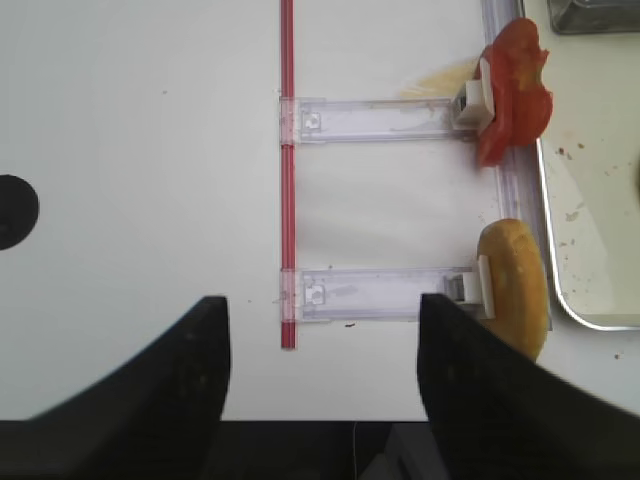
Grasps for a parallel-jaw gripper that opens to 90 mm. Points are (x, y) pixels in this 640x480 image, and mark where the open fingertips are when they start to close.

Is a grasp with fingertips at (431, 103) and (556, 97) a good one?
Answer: Yes

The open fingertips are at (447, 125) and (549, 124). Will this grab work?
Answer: Yes

